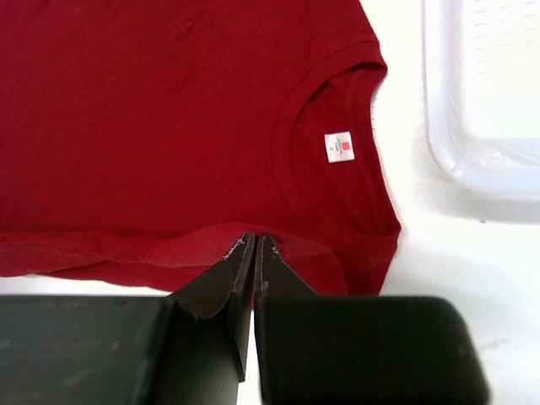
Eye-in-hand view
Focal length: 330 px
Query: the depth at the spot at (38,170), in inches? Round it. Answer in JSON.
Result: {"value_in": 17}
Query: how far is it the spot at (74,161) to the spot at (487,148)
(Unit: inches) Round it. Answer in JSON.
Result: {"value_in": 17}
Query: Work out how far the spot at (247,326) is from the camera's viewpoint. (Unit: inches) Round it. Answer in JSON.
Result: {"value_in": 5}
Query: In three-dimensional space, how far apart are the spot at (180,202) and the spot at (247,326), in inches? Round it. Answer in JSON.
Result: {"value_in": 10}
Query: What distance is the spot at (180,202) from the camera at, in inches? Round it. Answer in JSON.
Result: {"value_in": 14}
